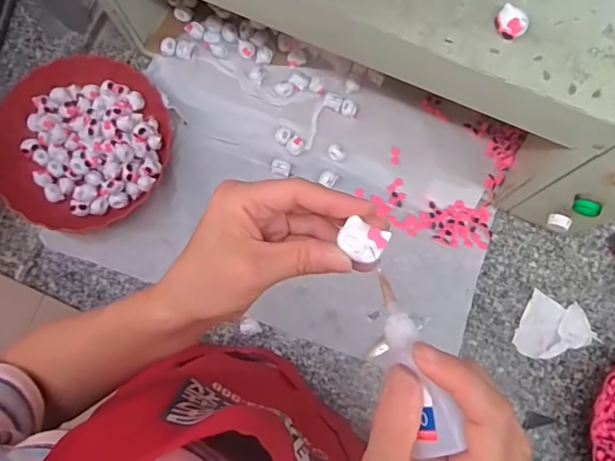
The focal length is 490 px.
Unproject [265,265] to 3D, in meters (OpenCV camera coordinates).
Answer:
(-0.022, 0.019, 0.261)

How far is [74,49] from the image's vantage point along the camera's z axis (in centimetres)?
74.8

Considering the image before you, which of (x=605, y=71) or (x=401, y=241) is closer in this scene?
(x=605, y=71)

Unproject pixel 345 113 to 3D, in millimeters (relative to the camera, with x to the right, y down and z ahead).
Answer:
(54, -164, 689)

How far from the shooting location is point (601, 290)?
2.174ft

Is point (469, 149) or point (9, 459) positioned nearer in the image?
point (9, 459)

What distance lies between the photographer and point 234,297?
25.9cm

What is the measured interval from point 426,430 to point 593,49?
0.358 metres

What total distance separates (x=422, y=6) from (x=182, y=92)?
40.8 centimetres

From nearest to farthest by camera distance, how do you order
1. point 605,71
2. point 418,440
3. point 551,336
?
1. point 418,440
2. point 605,71
3. point 551,336

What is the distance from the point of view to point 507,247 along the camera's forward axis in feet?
2.222

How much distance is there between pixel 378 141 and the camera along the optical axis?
0.689 metres

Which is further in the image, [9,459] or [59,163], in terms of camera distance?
[59,163]

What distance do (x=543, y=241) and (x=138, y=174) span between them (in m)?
0.569

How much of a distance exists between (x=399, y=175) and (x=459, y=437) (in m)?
0.508

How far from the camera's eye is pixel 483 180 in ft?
2.206

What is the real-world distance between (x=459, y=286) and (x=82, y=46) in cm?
66.4

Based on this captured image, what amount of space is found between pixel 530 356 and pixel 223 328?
41.1 centimetres

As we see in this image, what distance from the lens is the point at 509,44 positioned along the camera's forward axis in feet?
1.354

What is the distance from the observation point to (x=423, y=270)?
2.198 feet

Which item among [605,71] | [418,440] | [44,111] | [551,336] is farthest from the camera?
[44,111]

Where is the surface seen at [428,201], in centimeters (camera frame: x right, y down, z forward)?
(16.9, -4.0, 68.5)

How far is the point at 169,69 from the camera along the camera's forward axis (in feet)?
2.352
